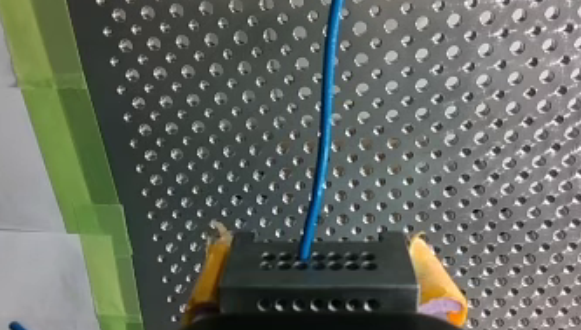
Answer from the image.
From where this photo was taken, how far away is the spot at pixel (82, 123)? [mm] Reply in plain English. -> Close to 394 mm.
Tell me the distance from the viewpoint to the spot at pixel (468, 189). [mm] Reply in plain English. -> About 380 mm from the camera.
Find the depth of the spot at pixel (552, 201). [mm] Reply in plain English. -> The camera is 379 mm from the spot at pixel (552, 201).
How far off is the spot at pixel (222, 6) from whoever took this picture? [mm] Reply in plain English. -> 351 mm, roughly.
Need depth of the spot at pixel (163, 18) from the camera. [mm] Reply in plain English. -> Roughly 359 mm.
